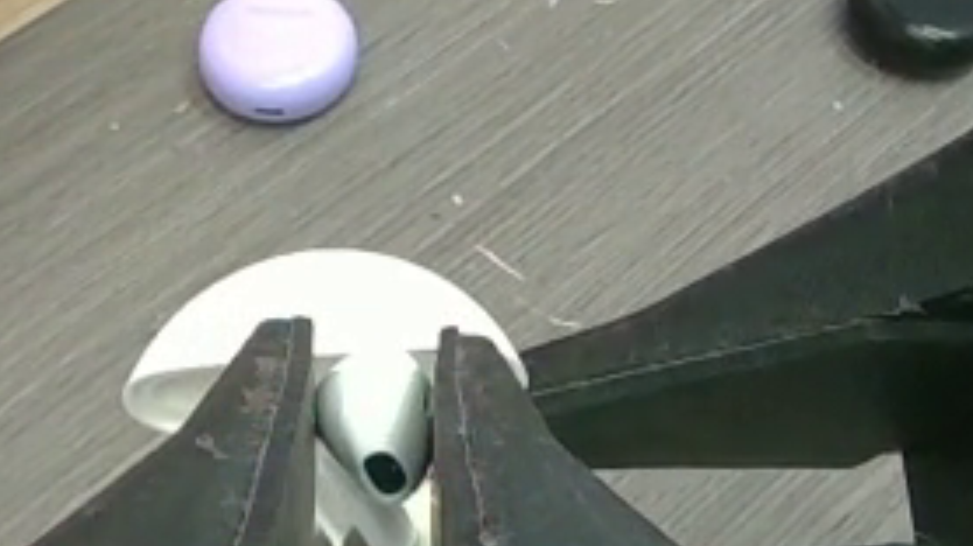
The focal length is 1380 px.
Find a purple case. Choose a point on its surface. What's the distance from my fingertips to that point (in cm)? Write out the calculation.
Where the fingertips would meet: pixel (362, 361), depth: about 14.9 cm
Purple case: pixel (278, 57), depth: about 41.3 cm
Forward = object depth - fingertip depth = 41.3 - 14.9 = 26.4 cm
Right of the fingertips: about -2.9 cm
Down from the fingertips: about -6.1 cm
Total distance = sqrt(forward^2 + right^2 + down^2) = sqrt(26.4^2 + (-2.9)^2 + (-6.1)^2) = 27.3 cm
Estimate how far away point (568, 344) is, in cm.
16.6
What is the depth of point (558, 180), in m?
0.411
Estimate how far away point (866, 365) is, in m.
0.154
